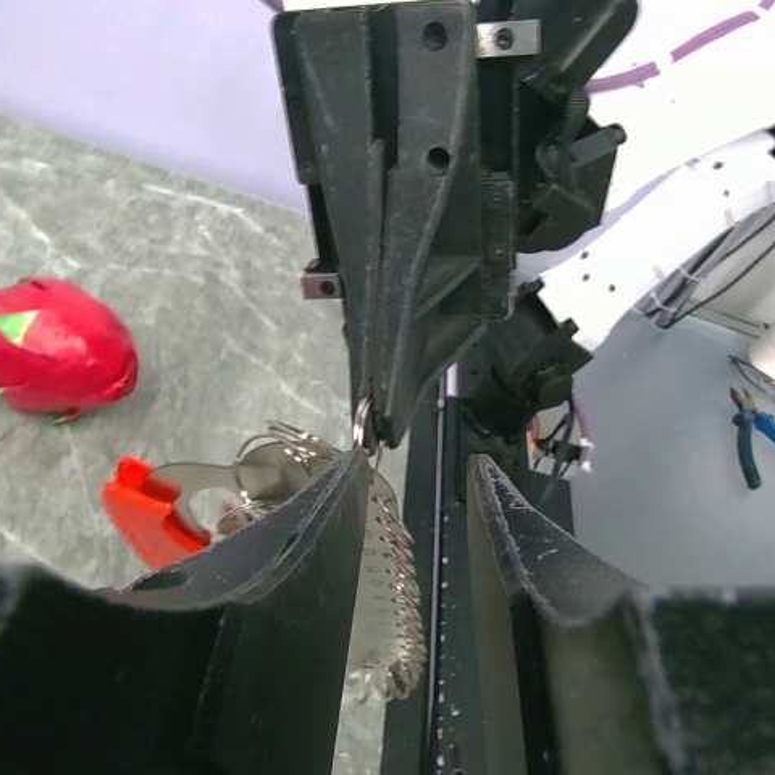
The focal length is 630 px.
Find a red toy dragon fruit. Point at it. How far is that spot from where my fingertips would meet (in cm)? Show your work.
Where the fingertips would meet: at (415, 466), depth ~ 14.9 cm
Red toy dragon fruit: at (39, 343), depth ~ 39.7 cm
Ahead = object depth - fingertip depth = 39.7 - 14.9 = 24.8 cm
Right of the fingertips ~ -24.8 cm
Down from the fingertips ~ -4.8 cm
Distance = sqrt(ahead**2 + right**2 + down**2) = sqrt(24.8**2 + (-24.8)**2 + (-4.8)**2) = 35.4 cm
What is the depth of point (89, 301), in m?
0.43
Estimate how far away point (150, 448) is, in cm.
47.4
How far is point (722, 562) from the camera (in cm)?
60.8
